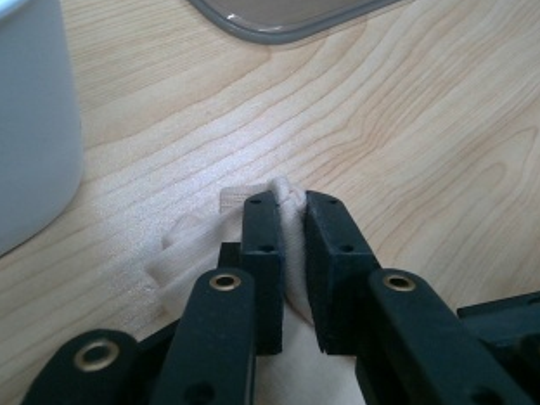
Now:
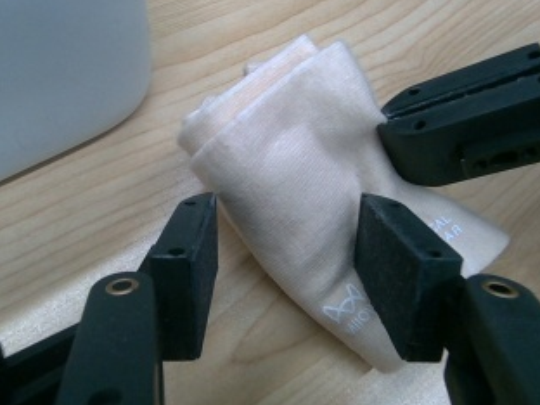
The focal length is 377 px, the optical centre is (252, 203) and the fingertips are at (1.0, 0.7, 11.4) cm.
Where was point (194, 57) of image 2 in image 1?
[131, 133]
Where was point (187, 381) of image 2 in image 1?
out of view
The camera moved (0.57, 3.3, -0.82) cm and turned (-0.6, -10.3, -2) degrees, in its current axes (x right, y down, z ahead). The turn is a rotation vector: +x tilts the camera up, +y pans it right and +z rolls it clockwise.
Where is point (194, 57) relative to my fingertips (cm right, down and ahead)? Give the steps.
Same point in image 1: (131, 133)
Lens distortion: small
Without the rotation = (131, 133) rotated by (0.6, 10.3, 2) degrees = (205, 129)
Disparity in y = 129 - 57 = 72 px
Pixels from centre = 129 - 203 = -74 px
Depth = (focal length * move down - pixels from centre * move ahead) / disparity = (377 * 3.3 - (-74) * (-0.82)) / 72 = (1244.1 - 60.68) / 72 = 1183.42 / 72 = 16.4 cm
Right of the camera = (x - centre x) * depth / focal length = (194 - 252) * 16.4 / 377 = -2.5 cm
Down from the camera = (y - centre y) * depth / focal length = (57 - 203) * 16.4 / 377 = -6.4 cm
From the fingertips = (right, down, depth) - fingertips = (-2.5, -6.4, 16.4) - (1.0, 0.7, 11.4) = (-3.5, -7.1, 5.0) cm
If I closed now, would that point be between the fingertips? no
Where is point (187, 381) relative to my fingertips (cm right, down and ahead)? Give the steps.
Same point in image 1: out of view, so can't triangulate
Depth by eye ≈ 10.2 cm
Right of the camera = (x - centre x) * depth / focal length = (187 - 252) * 10.2 / 377 = -1.8 cm
Down from the camera = (y - centre y) * depth / focal length = (381 - 203) * 10.2 / 377 = 4.8 cm
From the fingertips = (right, down, depth) - fingertips = (-1.8, 4.8, 10.2) - (1.0, 0.7, 11.4) = (-2.8, 4.1, -1.2) cm
If I closed now, would that point be between the fingertips? no
